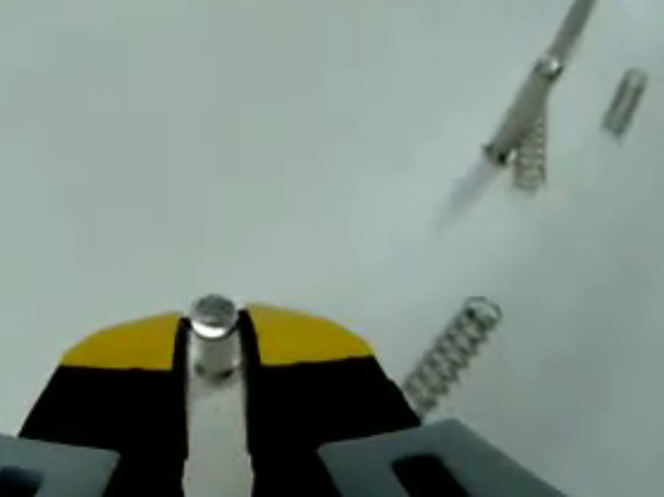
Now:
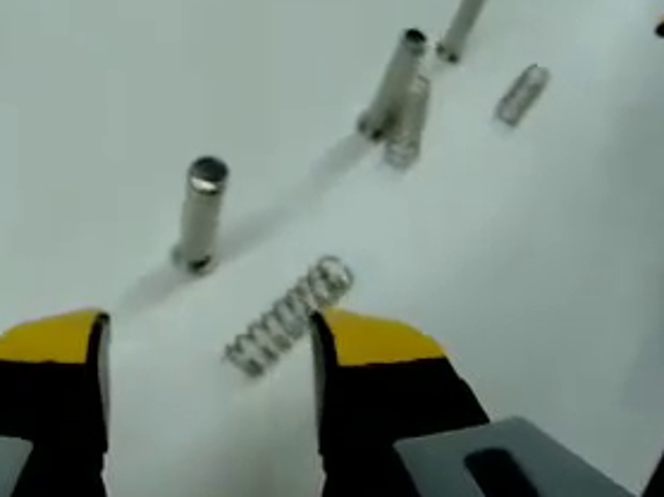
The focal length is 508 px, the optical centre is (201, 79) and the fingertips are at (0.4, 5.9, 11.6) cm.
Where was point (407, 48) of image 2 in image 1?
[539, 76]
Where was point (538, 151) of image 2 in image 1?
[646, 160]
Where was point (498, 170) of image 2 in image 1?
[611, 184]
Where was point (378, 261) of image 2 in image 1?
[512, 291]
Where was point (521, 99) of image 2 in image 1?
[626, 106]
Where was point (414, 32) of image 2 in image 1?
[546, 58]
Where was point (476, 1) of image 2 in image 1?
[583, 10]
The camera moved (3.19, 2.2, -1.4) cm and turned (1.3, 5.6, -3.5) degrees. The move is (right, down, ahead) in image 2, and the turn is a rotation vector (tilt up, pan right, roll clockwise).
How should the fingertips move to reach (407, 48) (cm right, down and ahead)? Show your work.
Match in image 1: (539, 76)
Lens distortion: too large to triangulate
Depth: about 18.9 cm
Right of the camera: about 8.1 cm
Down from the camera: about -1.2 cm
Offset = (right, down, depth) - fingertips = (8.1, -1.2, 18.9) - (0.4, 5.9, 11.6) = (7.7, -7.1, 7.3) cm
Between the fingers? no
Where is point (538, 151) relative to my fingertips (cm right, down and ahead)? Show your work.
Match in image 1: (646, 160)
Lens distortion: too large to triangulate
Depth: about 22.7 cm
Right of the camera: about 18.1 cm
Down from the camera: about 3.9 cm
Offset = (right, down, depth) - fingertips = (18.1, 3.9, 22.7) - (0.4, 5.9, 11.6) = (17.7, -2.0, 11.1) cm
Between the fingers? no
